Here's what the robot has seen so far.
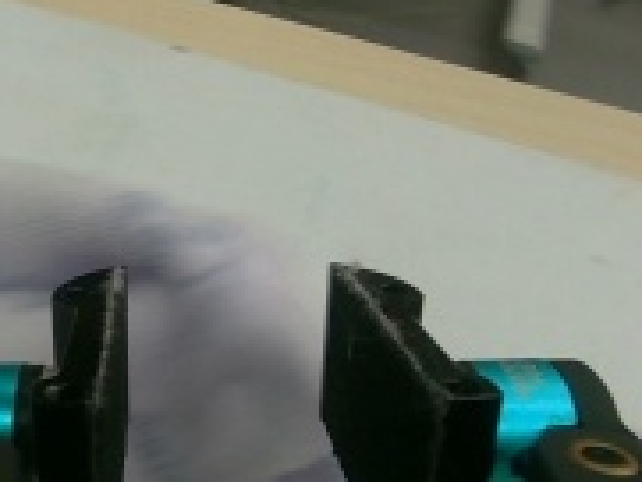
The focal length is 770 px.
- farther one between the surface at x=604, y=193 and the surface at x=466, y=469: surface at x=604, y=193
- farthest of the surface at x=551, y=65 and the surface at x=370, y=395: surface at x=551, y=65
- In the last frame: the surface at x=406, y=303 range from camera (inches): 4.0
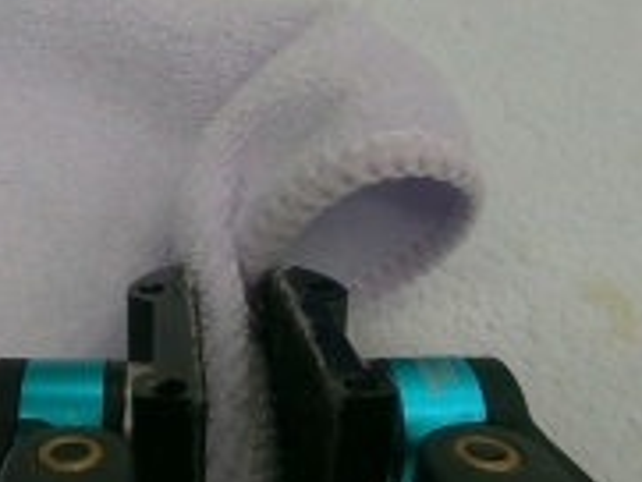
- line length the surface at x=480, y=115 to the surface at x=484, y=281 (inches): 1.3
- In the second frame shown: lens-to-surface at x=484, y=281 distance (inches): 4.8
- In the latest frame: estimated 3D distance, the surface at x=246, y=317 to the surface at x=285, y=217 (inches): 0.5
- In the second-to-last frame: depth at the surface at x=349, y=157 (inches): 11.2
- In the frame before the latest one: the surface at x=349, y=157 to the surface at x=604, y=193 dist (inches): 3.6
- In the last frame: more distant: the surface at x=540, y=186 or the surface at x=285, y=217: surface at x=540, y=186
